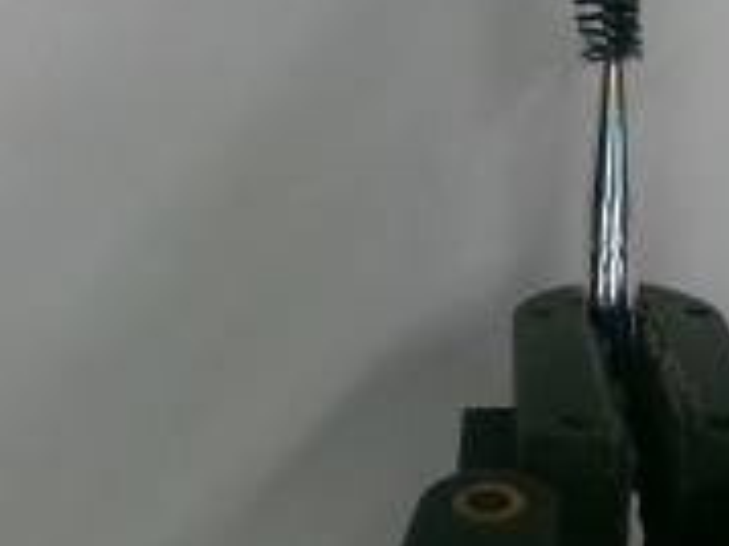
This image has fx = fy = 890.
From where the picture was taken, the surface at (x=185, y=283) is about fourteen centimetres away.
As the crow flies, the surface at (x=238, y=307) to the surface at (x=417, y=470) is three centimetres.
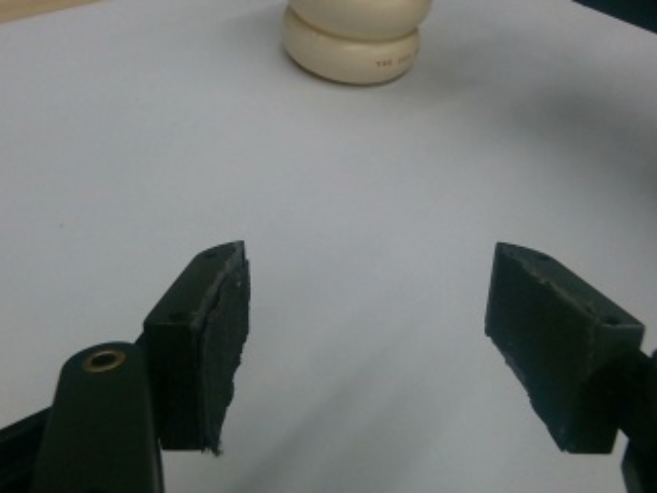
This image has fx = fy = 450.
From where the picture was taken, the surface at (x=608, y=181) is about twenty-nine centimetres away.
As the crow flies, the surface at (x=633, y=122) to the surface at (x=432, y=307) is twenty-six centimetres.
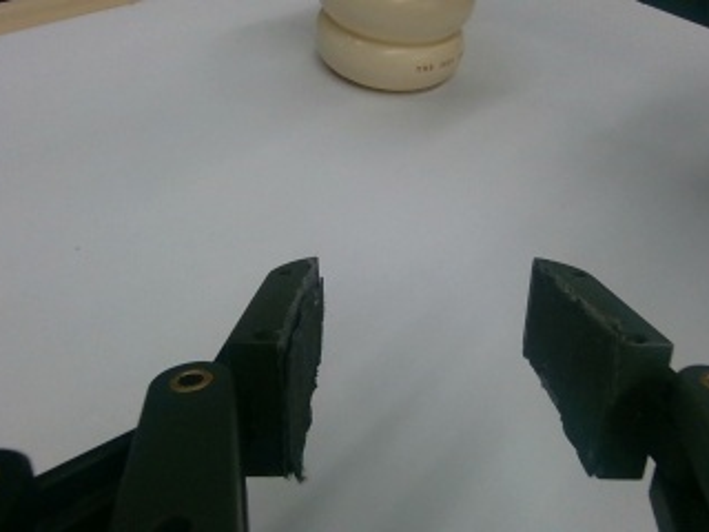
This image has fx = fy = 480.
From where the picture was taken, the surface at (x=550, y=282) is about nine centimetres away.
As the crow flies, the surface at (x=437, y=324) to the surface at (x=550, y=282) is twelve centimetres.
